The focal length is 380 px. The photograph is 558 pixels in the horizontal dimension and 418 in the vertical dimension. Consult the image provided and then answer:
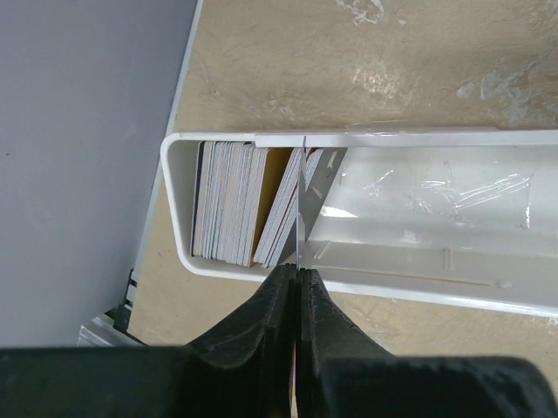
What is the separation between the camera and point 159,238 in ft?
1.180

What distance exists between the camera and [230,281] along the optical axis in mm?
341

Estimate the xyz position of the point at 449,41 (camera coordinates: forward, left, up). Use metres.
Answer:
(0.215, -0.103, 0.101)

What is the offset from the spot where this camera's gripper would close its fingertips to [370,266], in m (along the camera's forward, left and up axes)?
(0.092, -0.053, -0.012)

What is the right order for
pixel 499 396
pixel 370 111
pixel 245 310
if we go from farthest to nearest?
pixel 370 111, pixel 245 310, pixel 499 396

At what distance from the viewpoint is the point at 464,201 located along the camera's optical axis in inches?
9.26

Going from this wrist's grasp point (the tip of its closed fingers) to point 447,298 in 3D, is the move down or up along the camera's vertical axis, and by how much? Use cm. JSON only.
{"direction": "down", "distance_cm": 2.4}

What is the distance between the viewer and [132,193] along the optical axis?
0.385 m

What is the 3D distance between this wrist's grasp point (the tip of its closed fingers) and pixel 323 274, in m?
0.092

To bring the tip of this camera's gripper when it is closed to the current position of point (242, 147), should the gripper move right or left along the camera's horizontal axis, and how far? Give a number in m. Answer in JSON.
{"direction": "left", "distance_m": 0.029}

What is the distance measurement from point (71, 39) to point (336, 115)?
177 mm

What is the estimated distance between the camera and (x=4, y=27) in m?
0.217

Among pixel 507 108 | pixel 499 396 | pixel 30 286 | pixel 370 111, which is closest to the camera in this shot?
pixel 499 396

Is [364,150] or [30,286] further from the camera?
[30,286]

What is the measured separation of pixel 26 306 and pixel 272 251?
24.7 cm

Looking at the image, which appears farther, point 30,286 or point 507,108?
point 30,286

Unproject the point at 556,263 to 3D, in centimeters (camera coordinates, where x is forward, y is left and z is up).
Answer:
(21.6, -17.4, -3.4)

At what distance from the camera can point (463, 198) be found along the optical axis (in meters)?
0.235

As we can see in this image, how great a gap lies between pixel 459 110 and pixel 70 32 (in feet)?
0.819

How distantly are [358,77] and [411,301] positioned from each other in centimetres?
16.9

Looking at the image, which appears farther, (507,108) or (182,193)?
(182,193)

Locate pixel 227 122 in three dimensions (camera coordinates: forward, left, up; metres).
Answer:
(0.292, 0.038, 0.066)

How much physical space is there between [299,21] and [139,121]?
173 mm

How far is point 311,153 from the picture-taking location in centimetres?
21.0

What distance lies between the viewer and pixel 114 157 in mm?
342

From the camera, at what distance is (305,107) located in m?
0.264

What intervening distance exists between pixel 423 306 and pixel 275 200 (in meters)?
0.143
